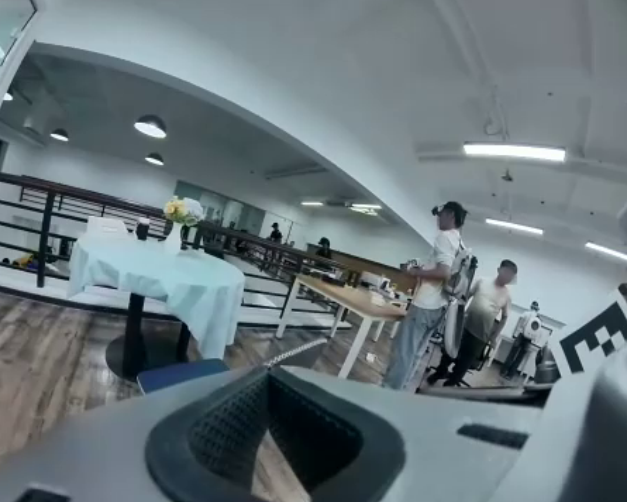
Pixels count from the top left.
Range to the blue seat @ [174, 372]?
0.62 m

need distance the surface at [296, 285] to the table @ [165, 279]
1.62 m

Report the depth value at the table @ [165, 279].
0.68 m

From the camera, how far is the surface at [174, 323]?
1.59 m

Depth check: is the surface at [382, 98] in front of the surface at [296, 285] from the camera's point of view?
no

